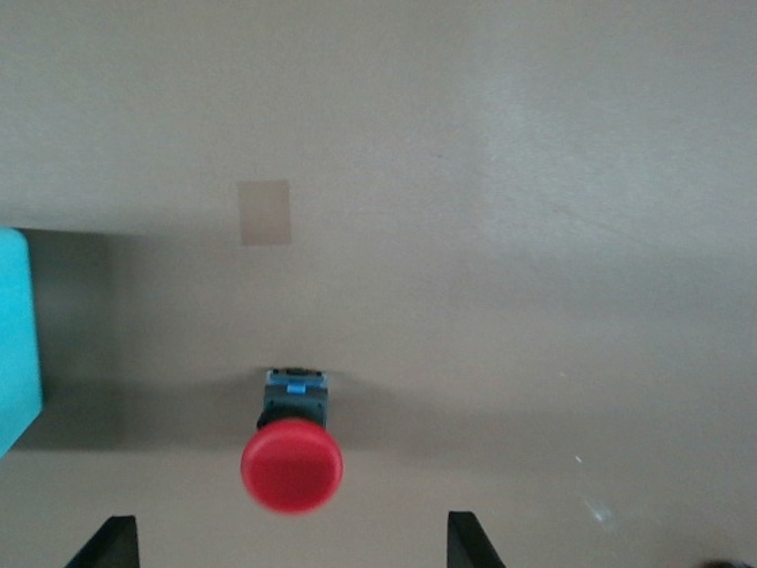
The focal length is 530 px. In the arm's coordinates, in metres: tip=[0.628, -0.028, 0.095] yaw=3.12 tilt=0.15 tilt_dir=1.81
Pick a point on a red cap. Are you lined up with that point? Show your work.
Red cap: at (292, 460)
Spot straight below the gripper: (297, 473)
Gap right in the picture ≈ -0.001 m
Gap up in the picture ≈ 0.005 m
Picture right, in the arm's axes = (cos(yaw), sin(yaw)) = (cos(3.12), sin(3.12)) = (-1.000, 0.022)
Picture up, in the arm's axes = (-sin(yaw), cos(yaw)) = (-0.022, -1.000)
Move = gap right · picture right + gap up · picture up = -0.001 · (-1.000, 0.022) + 0.005 · (-0.022, -1.000) = (0.001, -0.005) m
Goal = tip + move = (0.628, -0.028) + (0.001, -0.005) = (0.629, -0.033) m
Distance to move = √(0.001² + (-0.005)²) = 0.005 m
Lined up (within 0.02 m)? 0.005 < 0.02, so yes
